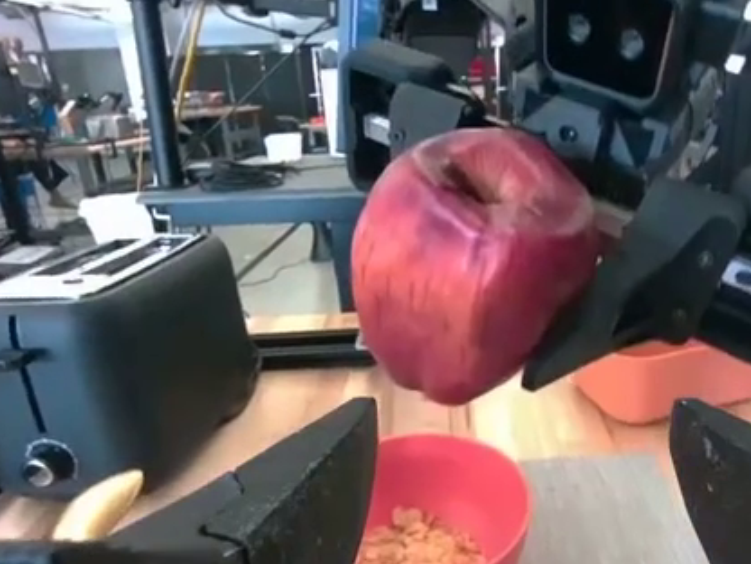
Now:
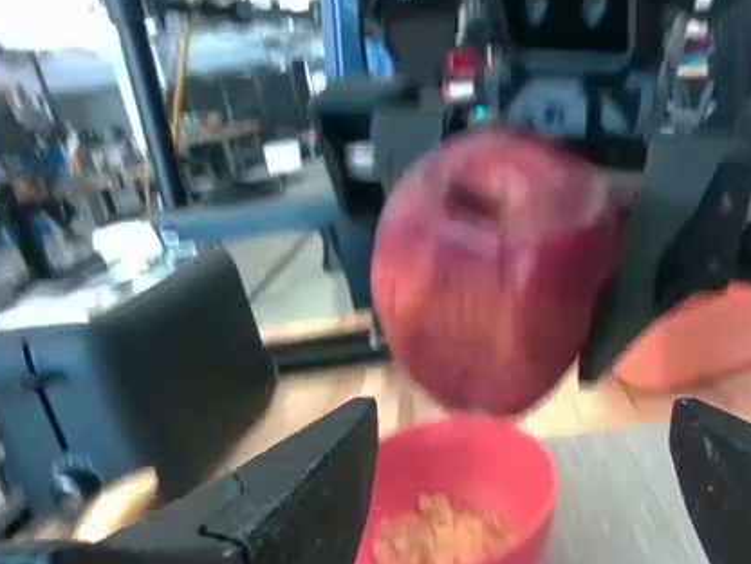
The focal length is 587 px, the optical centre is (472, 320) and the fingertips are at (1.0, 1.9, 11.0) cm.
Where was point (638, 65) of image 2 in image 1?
[654, 114]
